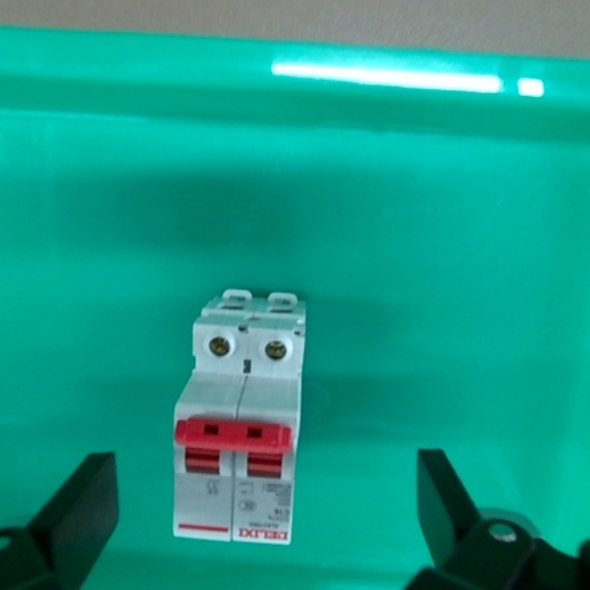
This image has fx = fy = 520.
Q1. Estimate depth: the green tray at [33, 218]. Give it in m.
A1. 0.197 m

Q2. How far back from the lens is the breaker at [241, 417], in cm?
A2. 14.6 cm

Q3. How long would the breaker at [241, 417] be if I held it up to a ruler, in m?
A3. 0.087 m

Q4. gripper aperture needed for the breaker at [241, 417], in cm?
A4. 3.5 cm

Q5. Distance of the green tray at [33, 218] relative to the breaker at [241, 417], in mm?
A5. 118 mm

